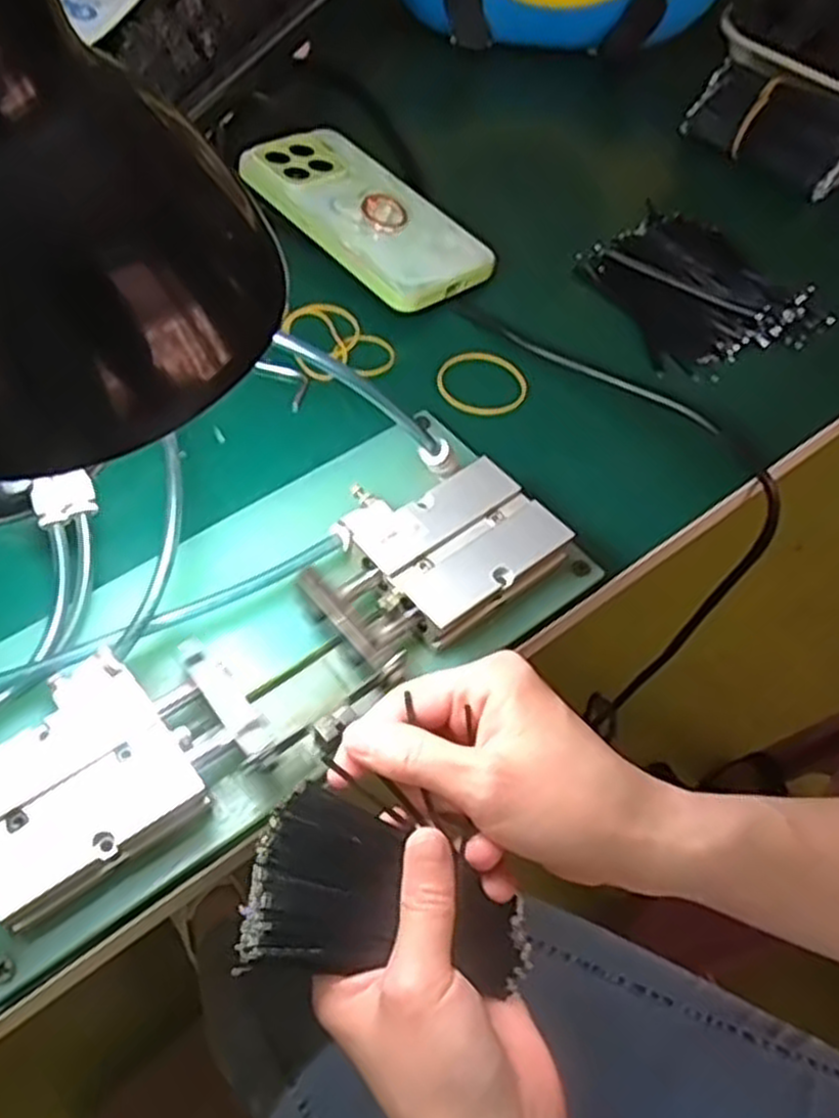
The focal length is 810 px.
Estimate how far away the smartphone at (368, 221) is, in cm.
46.2
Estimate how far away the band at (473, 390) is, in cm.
42.0
